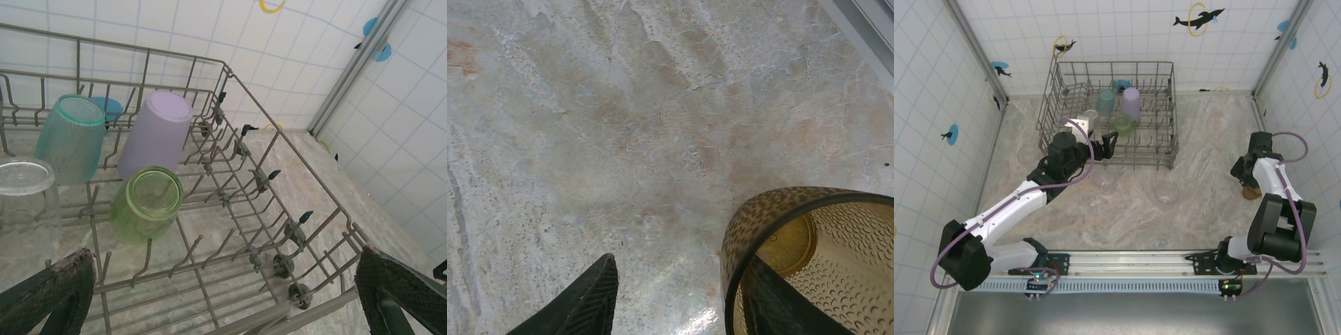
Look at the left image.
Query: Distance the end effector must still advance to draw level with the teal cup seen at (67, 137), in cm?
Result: 22.2 cm
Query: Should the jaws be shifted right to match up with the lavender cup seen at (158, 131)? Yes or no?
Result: no
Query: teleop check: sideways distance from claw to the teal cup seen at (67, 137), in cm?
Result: left: 17.9 cm
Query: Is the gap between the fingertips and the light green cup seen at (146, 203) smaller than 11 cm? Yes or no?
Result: no
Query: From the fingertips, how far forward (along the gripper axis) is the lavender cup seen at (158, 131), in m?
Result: 0.243 m
